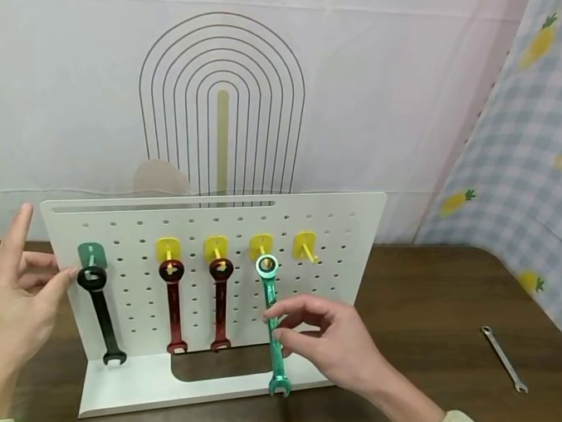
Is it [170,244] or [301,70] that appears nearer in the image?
[170,244]

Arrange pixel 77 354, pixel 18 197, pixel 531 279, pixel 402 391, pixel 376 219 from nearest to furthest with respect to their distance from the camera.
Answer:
pixel 402 391, pixel 376 219, pixel 77 354, pixel 18 197, pixel 531 279

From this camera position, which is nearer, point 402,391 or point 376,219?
point 402,391

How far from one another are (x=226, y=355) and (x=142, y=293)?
6.33 inches

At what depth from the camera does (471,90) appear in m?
0.641

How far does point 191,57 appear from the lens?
21.37 inches

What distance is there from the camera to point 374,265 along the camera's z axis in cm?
72.5

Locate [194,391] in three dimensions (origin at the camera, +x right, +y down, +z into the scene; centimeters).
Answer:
(-10.7, 24.8, 47.9)

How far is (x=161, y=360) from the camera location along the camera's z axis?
1.700 ft

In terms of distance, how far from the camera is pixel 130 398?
46.1 centimetres

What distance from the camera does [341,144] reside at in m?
0.675

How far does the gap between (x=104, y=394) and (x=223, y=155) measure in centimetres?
40.9

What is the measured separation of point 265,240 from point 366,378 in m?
0.190

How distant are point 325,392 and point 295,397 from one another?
45 mm

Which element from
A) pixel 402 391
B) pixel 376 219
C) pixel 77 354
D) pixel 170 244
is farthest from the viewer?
pixel 77 354

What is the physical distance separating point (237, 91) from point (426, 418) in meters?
0.505

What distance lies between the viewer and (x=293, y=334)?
394mm

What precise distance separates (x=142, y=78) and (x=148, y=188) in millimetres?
195

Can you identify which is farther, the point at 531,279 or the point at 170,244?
the point at 531,279

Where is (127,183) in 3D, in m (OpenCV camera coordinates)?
(-0.251, -0.049, 0.647)

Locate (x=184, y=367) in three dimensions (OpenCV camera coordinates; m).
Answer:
(-0.129, 0.231, 0.515)

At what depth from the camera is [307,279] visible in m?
0.509

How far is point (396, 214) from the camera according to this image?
80.5 centimetres
